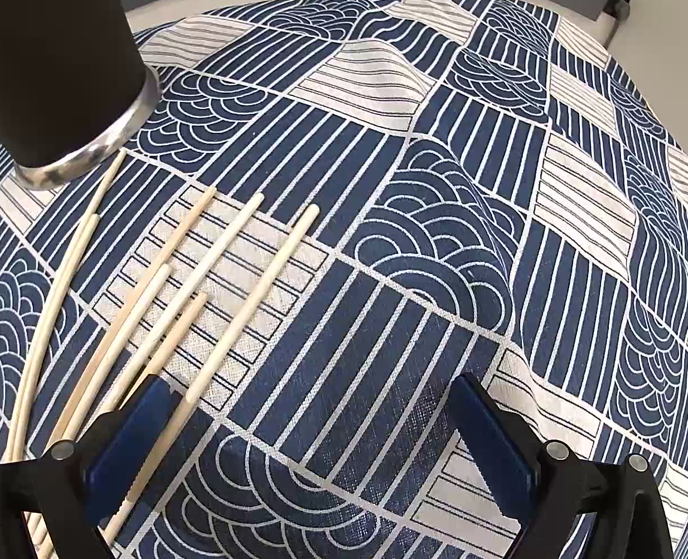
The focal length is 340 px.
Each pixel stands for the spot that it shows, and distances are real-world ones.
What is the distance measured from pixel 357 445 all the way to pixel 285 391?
0.03 metres

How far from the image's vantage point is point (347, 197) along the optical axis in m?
0.14

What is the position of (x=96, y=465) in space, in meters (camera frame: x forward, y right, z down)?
(0.054, -0.055, 0.043)

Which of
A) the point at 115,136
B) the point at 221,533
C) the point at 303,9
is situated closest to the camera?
the point at 221,533

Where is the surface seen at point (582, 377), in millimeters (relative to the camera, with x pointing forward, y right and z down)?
(121, 108, 42)

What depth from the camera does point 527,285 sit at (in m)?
0.14

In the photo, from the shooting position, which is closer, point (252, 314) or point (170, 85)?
point (252, 314)

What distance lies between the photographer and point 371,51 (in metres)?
0.19

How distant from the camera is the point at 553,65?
22.7 centimetres

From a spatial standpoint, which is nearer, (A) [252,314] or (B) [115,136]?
(A) [252,314]

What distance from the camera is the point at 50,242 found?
0.12 metres

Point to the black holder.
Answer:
(25,41)

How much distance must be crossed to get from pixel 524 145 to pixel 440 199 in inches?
3.18

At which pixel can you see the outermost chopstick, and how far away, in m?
(261, 292), 0.125 m

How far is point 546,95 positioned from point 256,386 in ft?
0.89

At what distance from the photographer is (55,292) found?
11.2cm

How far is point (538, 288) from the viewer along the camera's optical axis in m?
0.14

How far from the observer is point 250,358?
0.377 feet

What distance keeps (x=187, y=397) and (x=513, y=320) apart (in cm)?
12.5
